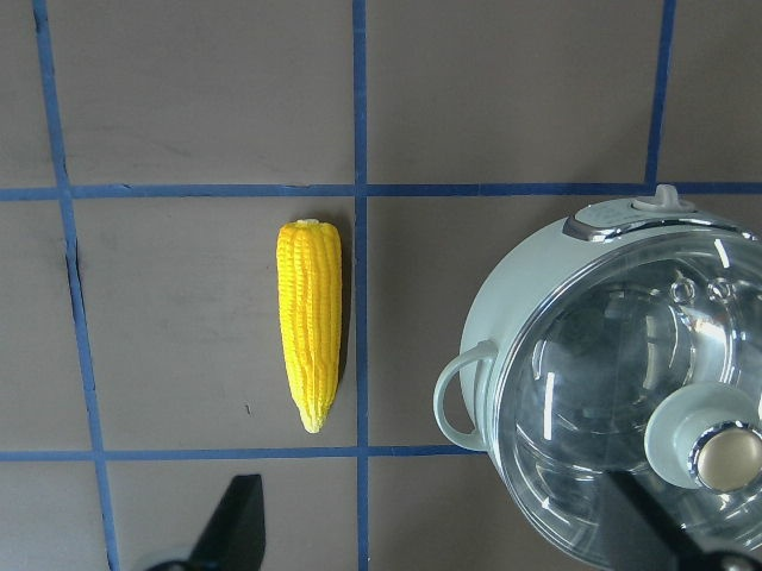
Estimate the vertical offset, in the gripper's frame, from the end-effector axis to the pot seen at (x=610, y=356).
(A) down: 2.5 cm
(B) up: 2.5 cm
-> (A) down: 2.5 cm
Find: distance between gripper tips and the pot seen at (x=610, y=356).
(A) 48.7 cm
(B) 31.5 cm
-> (B) 31.5 cm
